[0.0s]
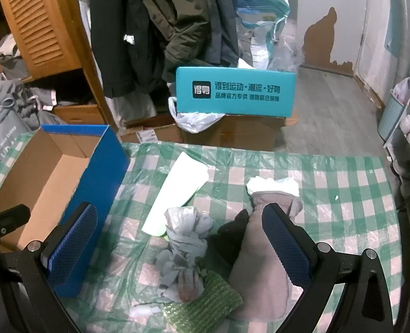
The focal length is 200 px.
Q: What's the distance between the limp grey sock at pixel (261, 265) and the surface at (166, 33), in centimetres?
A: ~63.9 cm.
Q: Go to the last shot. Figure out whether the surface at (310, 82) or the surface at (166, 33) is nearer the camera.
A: The surface at (166, 33).
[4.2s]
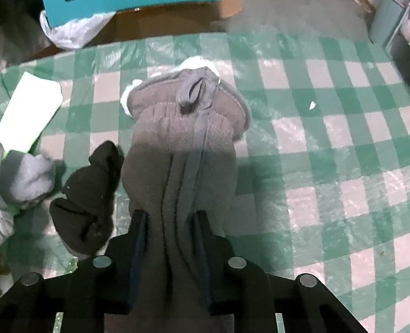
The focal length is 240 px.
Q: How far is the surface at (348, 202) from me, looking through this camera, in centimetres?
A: ~19.7 cm.
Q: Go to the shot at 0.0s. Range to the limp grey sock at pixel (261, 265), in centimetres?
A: ~24.9 cm.
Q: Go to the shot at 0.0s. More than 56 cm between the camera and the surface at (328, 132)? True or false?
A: True.
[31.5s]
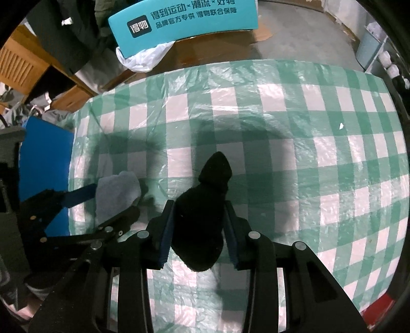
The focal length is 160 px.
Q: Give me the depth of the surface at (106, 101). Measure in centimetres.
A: ~21.0 cm.
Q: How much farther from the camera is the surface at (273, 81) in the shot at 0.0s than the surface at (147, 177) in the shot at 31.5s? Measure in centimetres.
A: 30.1 cm.
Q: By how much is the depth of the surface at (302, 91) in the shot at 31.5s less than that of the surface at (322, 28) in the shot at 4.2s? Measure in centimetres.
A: 67.3 cm.
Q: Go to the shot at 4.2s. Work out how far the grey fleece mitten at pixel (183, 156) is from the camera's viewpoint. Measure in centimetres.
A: ~13.6 cm.
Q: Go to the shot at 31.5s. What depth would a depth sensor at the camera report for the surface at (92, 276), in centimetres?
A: ~4.2 cm.
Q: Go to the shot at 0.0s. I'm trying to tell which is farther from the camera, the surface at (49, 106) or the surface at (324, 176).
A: The surface at (49, 106).
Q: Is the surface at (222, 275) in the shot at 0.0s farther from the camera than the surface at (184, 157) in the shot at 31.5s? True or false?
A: True.
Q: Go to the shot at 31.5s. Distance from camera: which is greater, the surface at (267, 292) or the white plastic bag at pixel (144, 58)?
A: The white plastic bag at pixel (144, 58).
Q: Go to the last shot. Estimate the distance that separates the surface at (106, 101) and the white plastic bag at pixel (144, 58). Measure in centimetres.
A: ~18.9 cm.
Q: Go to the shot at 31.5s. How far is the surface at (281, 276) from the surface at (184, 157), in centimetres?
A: ~18.4 cm.
